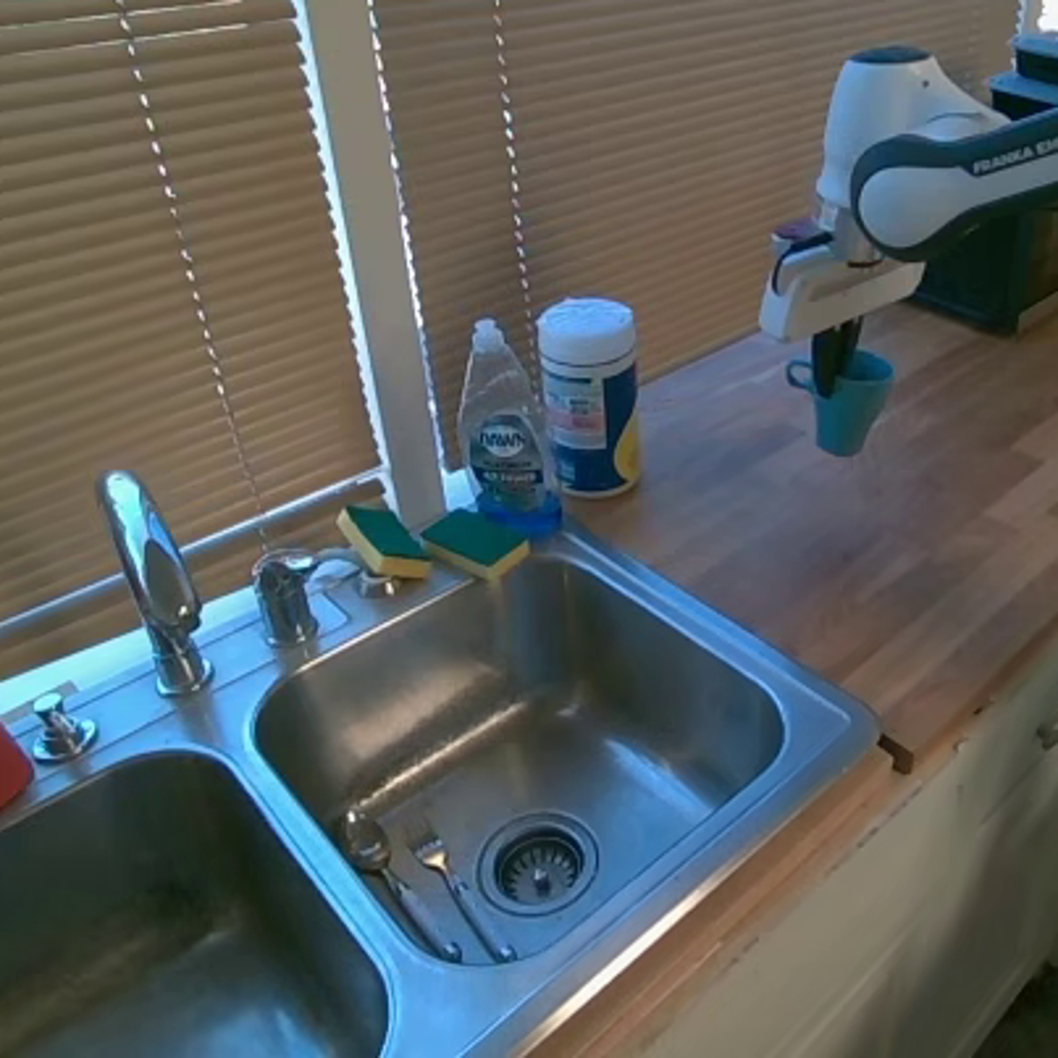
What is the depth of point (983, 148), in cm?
74.5
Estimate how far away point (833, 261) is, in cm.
94.4
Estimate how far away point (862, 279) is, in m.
0.989
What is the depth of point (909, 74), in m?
0.847
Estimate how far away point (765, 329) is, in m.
0.957
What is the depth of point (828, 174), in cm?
91.8
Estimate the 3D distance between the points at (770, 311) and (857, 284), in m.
0.097
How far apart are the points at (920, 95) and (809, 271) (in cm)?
17.0
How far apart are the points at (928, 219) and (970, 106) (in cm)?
13.1
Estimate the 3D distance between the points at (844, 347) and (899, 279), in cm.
8.4
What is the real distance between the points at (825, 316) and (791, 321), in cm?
4.7
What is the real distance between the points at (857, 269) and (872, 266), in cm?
1.6
